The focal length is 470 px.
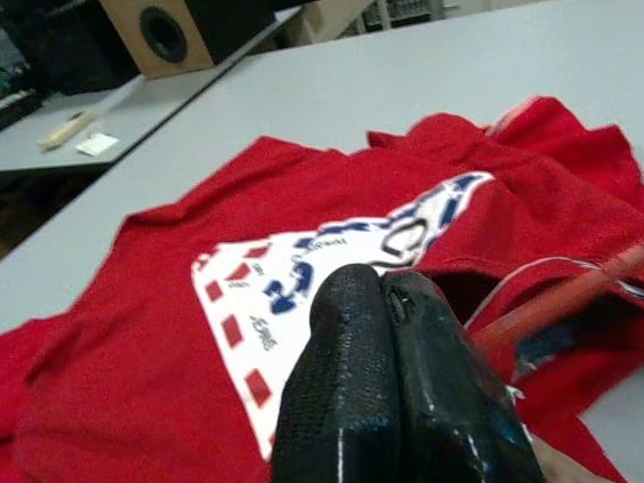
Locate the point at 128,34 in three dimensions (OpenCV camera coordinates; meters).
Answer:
(-0.403, -0.430, 0.990)

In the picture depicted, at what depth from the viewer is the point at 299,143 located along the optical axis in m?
0.563

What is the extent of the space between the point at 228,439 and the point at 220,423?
12 millimetres

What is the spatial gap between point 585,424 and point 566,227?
0.387 ft

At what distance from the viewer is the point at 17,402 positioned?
0.329 m

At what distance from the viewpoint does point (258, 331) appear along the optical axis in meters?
0.295

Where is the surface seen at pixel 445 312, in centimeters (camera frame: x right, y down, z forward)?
(2.0, 1.2, 7.5)

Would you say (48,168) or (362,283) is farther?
(48,168)

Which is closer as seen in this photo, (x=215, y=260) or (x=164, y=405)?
(x=164, y=405)

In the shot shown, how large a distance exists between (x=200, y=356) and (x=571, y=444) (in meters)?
0.213

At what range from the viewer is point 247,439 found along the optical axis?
0.249m

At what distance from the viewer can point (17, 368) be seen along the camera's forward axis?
0.365 m

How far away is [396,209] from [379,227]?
0.021 meters

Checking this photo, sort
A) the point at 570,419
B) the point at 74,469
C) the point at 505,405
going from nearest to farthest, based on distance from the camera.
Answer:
1. the point at 505,405
2. the point at 570,419
3. the point at 74,469

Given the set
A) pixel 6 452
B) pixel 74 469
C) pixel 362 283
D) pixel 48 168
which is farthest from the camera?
pixel 48 168

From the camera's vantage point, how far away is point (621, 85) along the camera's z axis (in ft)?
1.434

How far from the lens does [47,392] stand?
322 millimetres

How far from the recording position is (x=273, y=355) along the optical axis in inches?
11.01

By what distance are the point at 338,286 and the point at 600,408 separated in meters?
0.210

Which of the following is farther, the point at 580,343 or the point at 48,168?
the point at 48,168

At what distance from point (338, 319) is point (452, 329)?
1.8 centimetres

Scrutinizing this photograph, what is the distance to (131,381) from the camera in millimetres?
304

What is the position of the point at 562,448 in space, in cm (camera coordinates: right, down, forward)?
(11.0, 9.4, 20.6)
